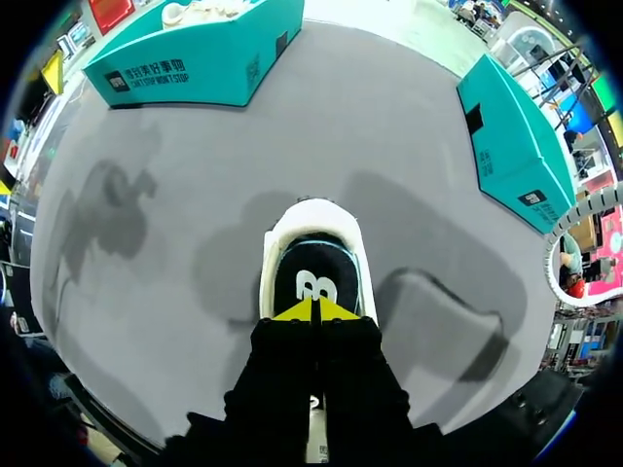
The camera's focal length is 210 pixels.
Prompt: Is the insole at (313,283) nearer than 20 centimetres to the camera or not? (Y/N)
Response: Y

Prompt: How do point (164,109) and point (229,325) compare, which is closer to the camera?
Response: point (229,325)

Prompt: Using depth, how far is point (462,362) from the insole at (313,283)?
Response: roughly 31.0 centimetres

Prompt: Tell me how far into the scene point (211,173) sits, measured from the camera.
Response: roughly 22.1 centimetres

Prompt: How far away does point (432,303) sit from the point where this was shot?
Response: roughly 22.4 centimetres

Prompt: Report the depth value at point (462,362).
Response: roughly 21.0 centimetres

